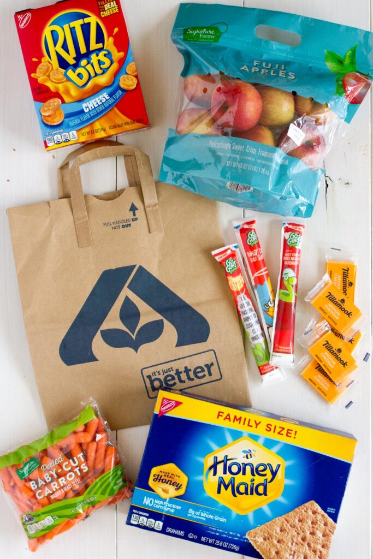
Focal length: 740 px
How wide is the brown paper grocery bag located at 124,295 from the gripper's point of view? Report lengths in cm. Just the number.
30.0
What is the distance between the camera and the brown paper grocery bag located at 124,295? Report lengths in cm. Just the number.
103.5
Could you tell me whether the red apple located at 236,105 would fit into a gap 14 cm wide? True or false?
True.
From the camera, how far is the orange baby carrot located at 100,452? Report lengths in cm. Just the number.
100.0
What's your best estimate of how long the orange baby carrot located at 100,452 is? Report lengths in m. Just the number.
0.052
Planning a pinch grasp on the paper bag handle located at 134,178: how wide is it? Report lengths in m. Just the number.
0.134
